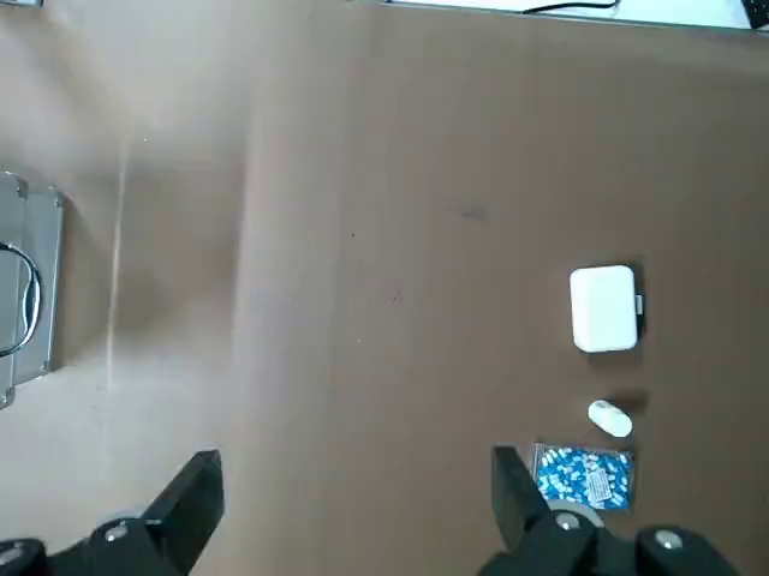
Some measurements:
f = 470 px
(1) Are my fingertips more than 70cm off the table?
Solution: No.
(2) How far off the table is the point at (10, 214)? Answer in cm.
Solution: Its height is 9.1cm.
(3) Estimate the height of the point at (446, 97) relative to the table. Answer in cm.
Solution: Its height is 0.0cm.
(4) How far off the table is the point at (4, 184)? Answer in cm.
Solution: Its height is 9.9cm.
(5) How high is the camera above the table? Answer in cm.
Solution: It's 61.7cm up.
